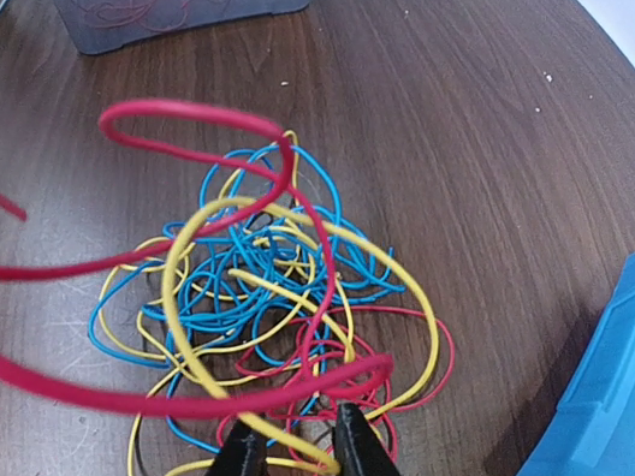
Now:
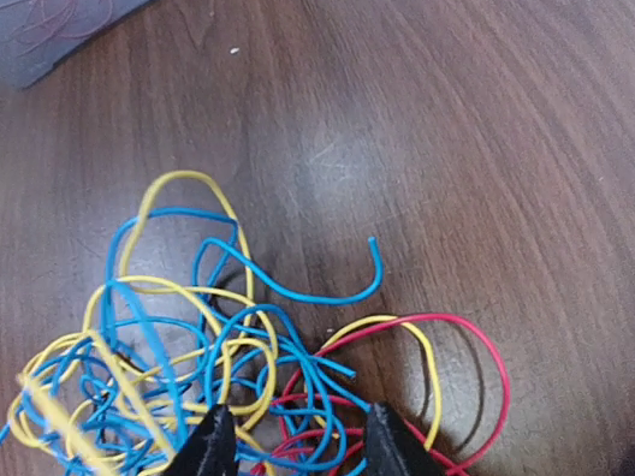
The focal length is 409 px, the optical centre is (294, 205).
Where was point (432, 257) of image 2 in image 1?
[403, 249]
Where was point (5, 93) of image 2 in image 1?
[66, 52]
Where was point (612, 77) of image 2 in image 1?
[540, 166]
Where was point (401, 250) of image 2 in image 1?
[383, 240]
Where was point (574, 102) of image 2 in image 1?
[510, 176]
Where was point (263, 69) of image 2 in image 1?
[305, 103]
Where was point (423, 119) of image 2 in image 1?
[409, 164]
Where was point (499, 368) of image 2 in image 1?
[439, 326]
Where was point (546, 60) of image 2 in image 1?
[497, 145]
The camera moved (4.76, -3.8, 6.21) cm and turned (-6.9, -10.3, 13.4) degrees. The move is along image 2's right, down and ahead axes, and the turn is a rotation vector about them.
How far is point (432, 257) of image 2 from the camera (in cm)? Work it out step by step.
In image 1: (403, 249)
Lens distortion: small
Without the rotation = (403, 249) rotated by (6.9, 10.3, -13.4) degrees = (488, 164)
Parallax in y = 164 − 257 = -93 px
Pixels from centre = 164 − 205 = -41 px
Depth = (focal length × move down − pixels from centre × move ahead) / parallax = (409 × (-3.8) − (-41) × 6.21) / (-93) = (-1554.2 − (-254.61)) / (-93) = -1299.59 / (-93) = 14.0 cm
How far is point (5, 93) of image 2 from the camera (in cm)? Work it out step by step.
In image 1: (66, 52)
Lens distortion: too large to triangulate
Depth by eye ≈ 23.8 cm
